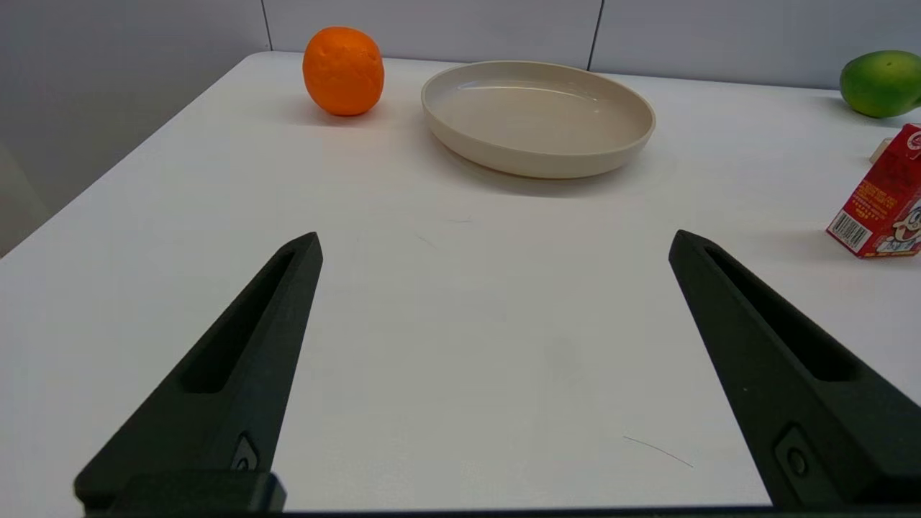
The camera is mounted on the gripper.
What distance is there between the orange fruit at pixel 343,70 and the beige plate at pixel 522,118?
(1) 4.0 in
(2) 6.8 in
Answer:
2
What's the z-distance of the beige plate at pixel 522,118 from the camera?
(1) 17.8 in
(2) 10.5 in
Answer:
1
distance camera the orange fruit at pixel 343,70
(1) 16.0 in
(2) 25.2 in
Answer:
1
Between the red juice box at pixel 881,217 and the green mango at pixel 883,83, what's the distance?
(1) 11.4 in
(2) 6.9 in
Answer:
1
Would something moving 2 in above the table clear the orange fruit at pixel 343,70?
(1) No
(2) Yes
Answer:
1
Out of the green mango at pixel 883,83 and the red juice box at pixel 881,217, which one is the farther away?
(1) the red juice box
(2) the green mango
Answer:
2
